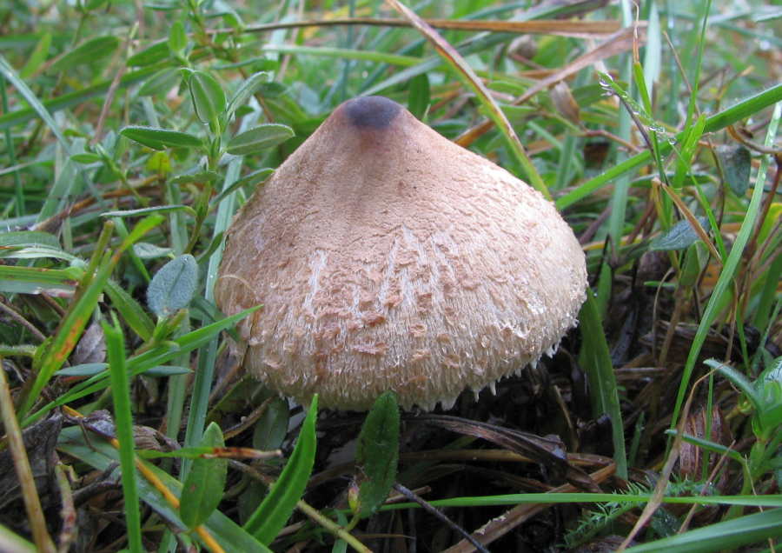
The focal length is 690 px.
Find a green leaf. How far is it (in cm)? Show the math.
Location: (146, 360)
Edge pixels: (23, 420), (258, 308)
Span in pixels = √((258 - 23)² + (420 - 308)²) = 260 px
Actual span ≈ 2.8 cm
Distance from the camera = focal length · actual span / span in pixels = 690 · 2.8 / 260 = 7.4 cm
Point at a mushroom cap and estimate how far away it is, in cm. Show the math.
Location: (394, 266)
Edge pixels: (222, 261), (585, 271)
Span in pixels = √((585 - 222)² + (271 - 261)²) = 363 px
Actual span ≈ 4.2 cm
Distance from the camera = focal length · actual span / span in pixels = 690 · 4.2 / 363 = 8.0 cm
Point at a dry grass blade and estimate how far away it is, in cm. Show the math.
Location: (458, 24)
Edge pixels: (211, 31), (618, 28)
Span in pixels = √((618 - 211)² + (31 - 28)²) = 407 px
Actual span ≈ 7.9 cm
Distance from the camera = focal length · actual span / span in pixels = 690 · 7.9 / 407 = 13.4 cm
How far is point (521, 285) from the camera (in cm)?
7.8
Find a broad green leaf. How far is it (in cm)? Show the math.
Location: (288, 483)
Edge pixels: (260, 541), (317, 396)
Span in pixels = √((317 - 260)² + (541 - 396)²) = 156 px
Actual span ≈ 1.5 cm
Distance from the camera = focal length · actual span / span in pixels = 690 · 1.5 / 156 = 6.6 cm
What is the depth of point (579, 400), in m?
0.10
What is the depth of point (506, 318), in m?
0.08
